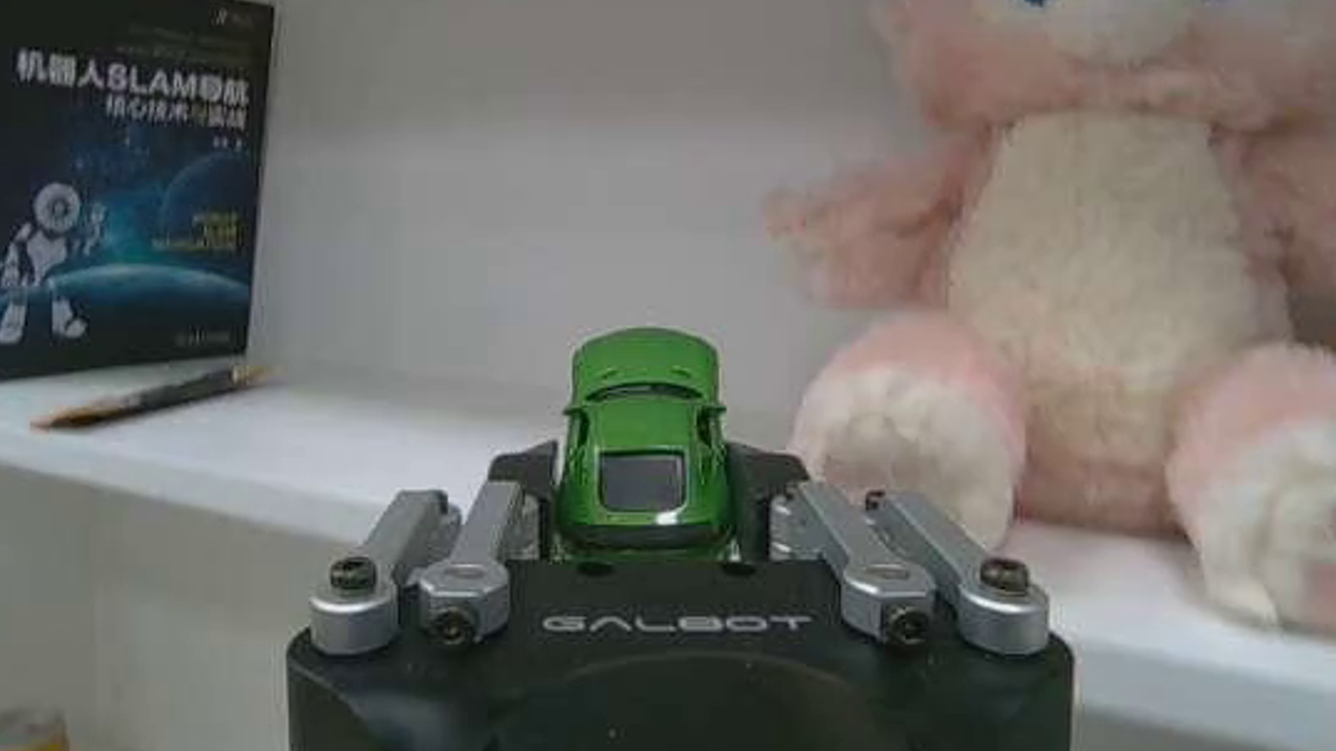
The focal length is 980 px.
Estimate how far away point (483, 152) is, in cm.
61.5
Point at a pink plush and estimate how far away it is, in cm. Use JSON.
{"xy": [1135, 53], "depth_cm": 33.5}
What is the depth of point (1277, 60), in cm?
33.0
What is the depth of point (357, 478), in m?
0.388
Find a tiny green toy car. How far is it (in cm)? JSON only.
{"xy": [643, 488], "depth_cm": 17.9}
